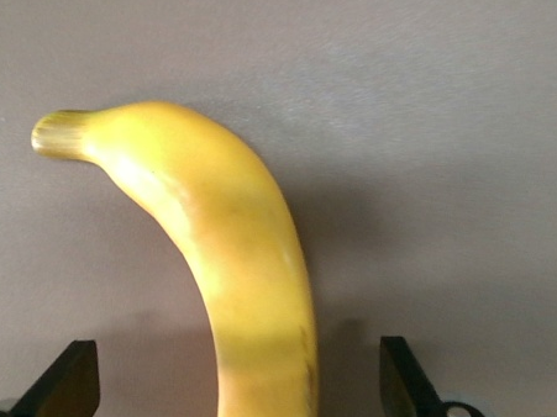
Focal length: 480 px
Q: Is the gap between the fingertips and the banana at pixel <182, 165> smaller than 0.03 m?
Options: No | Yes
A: No
